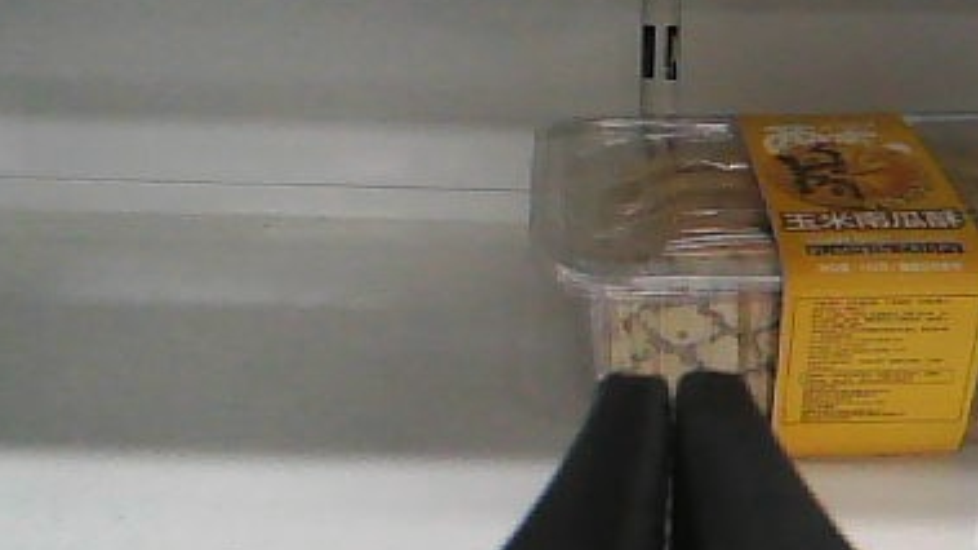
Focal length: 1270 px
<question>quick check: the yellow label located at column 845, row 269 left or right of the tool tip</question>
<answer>right</answer>
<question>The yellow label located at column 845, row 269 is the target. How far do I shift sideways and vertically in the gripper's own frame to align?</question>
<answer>right: 0.060 meters and down: 0.122 meters</answer>
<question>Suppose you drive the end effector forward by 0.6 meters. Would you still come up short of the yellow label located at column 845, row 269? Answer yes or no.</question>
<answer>no</answer>
